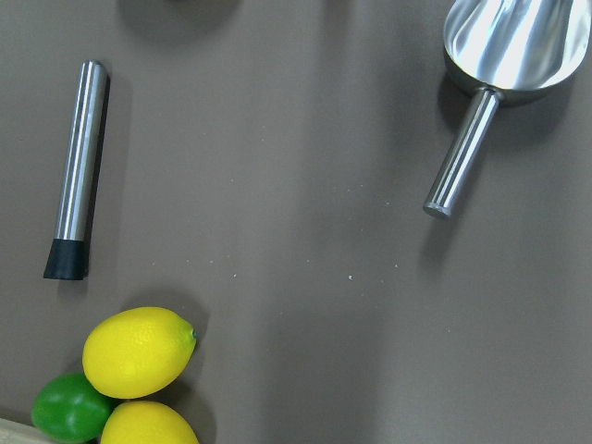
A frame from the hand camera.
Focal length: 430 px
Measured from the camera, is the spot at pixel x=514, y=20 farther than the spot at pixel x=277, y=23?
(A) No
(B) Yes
(A) No
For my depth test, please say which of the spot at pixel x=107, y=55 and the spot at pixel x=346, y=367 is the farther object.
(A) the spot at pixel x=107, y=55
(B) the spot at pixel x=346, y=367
(A) the spot at pixel x=107, y=55
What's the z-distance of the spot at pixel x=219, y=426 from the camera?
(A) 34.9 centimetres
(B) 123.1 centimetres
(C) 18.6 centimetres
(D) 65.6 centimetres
(A) 34.9 centimetres
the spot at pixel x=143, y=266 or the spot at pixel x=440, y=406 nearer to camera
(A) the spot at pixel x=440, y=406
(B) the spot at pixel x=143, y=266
(A) the spot at pixel x=440, y=406
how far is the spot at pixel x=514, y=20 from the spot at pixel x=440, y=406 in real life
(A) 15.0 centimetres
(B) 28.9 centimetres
(B) 28.9 centimetres
